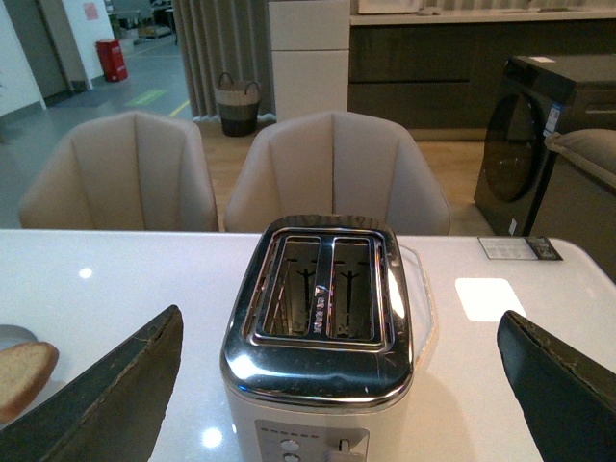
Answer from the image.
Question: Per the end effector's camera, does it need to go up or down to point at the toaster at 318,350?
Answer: Down.

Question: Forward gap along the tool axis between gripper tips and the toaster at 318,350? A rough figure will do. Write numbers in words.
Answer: One hundred thirty-seven millimetres.

